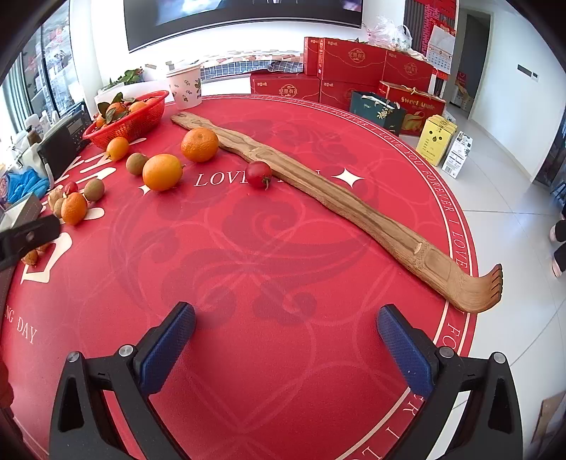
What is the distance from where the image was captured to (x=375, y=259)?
0.13m

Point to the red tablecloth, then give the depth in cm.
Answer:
(247, 283), 12.3 cm

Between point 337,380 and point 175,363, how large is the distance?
8.4 cm

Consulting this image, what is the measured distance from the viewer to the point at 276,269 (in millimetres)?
128

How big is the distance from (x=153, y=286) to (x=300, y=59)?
5.244ft

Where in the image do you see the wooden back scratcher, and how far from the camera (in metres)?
[336,198], 0.153 metres

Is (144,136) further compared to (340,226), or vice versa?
(144,136)

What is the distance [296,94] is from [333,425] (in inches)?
55.36

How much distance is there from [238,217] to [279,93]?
1275mm

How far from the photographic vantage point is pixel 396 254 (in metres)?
0.13

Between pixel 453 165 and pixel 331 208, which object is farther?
pixel 453 165

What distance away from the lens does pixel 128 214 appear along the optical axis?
15.9cm

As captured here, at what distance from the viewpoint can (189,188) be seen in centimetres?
17.5

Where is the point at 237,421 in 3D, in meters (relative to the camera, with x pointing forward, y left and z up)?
(0.077, 0.023, -0.086)

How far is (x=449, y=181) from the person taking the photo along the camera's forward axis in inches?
36.31

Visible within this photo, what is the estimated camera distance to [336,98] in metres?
1.10

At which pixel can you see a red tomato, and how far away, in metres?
(259,174), 0.159 metres

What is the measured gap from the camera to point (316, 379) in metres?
0.09

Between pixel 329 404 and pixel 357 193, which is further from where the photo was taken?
pixel 357 193

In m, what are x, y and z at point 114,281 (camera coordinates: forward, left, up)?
(0.120, 0.122, -0.028)
